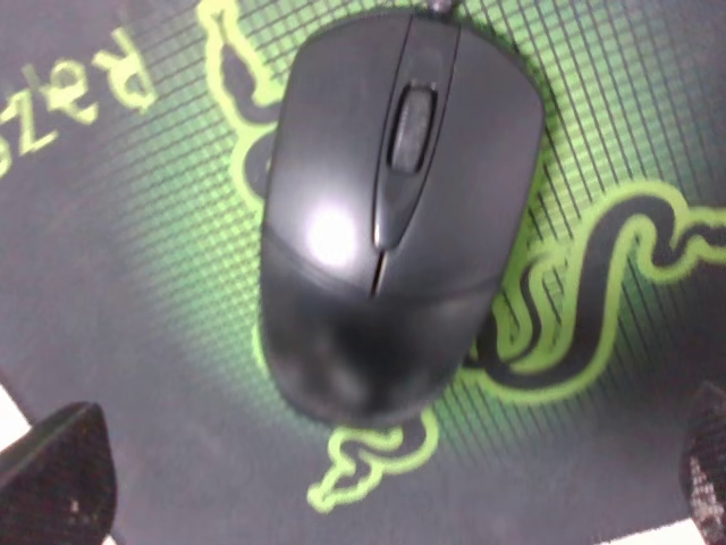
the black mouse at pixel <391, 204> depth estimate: 0.146 meters
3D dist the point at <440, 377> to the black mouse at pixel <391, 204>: 0.045 meters
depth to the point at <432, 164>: 0.147 meters
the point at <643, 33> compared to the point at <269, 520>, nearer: the point at <643, 33>
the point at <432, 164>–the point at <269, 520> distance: 0.139 meters
